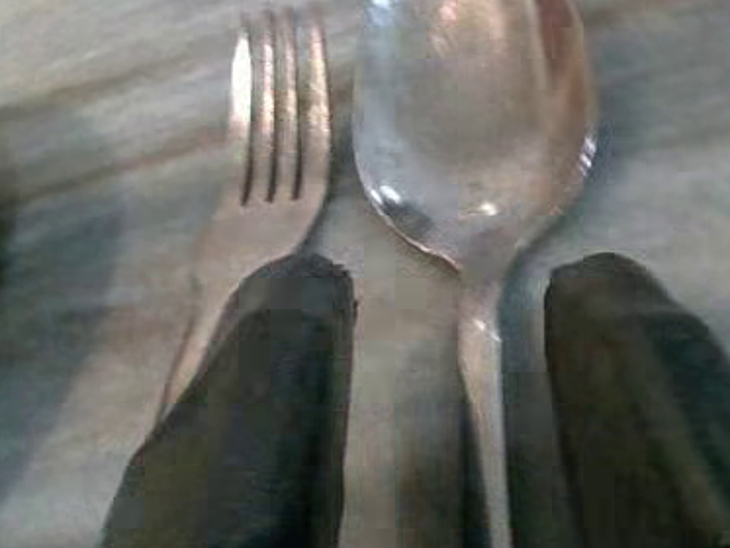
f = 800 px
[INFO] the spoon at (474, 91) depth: 13.4 cm.
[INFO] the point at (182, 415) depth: 6.9 cm.
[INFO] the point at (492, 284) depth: 11.9 cm.
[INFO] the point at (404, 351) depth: 10.5 cm.
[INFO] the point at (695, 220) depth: 9.6 cm.
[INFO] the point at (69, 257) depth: 15.2 cm.
